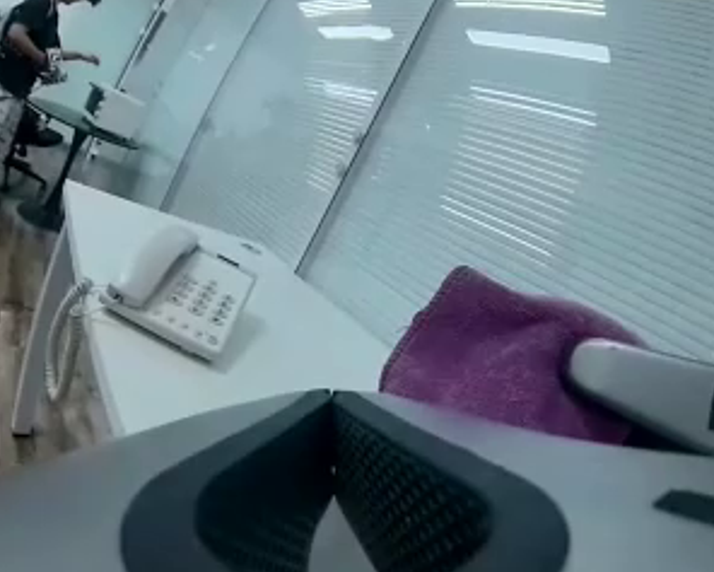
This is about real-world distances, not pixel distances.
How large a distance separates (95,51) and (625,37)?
472.0 cm

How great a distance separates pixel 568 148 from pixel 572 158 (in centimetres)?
2.4

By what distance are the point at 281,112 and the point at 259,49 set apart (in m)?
0.523

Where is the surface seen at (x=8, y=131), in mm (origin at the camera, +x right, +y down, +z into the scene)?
(-2060, -816, 1482)

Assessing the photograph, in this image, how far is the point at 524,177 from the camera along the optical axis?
72.6 cm

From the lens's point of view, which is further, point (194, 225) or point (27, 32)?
point (27, 32)

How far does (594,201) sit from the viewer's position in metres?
0.642

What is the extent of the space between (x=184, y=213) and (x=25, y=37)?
4.405 feet

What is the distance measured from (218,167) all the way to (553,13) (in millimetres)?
1330

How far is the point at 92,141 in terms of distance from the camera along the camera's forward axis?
135.25 inches

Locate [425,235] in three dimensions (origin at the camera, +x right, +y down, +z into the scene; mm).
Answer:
(162, -116, 850)

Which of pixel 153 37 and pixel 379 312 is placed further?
pixel 153 37

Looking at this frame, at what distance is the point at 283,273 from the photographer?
0.966m

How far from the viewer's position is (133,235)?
2.041ft

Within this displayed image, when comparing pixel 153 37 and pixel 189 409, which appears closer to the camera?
pixel 189 409

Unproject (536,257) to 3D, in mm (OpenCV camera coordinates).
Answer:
(360, -49, 700)

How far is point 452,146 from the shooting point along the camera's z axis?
833 millimetres

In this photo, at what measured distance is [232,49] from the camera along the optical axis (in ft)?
5.225

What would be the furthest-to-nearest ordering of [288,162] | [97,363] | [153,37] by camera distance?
1. [153,37]
2. [288,162]
3. [97,363]

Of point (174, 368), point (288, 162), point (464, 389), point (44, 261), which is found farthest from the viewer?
point (44, 261)

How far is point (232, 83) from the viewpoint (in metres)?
1.513

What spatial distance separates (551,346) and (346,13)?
55.66 inches

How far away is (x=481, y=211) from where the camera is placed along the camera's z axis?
777 mm
